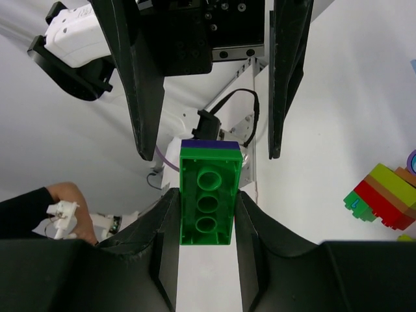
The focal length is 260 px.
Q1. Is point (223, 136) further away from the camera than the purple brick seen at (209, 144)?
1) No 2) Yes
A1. 2)

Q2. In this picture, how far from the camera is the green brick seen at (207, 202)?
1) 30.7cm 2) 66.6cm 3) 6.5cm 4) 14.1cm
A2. 4)

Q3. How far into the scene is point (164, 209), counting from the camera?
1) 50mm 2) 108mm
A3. 2)

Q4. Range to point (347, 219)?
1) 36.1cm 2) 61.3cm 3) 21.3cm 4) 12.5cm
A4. 1)

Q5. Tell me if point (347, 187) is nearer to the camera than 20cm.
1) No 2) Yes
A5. 1)

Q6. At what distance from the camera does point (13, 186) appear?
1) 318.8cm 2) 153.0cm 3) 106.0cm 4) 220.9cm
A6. 2)

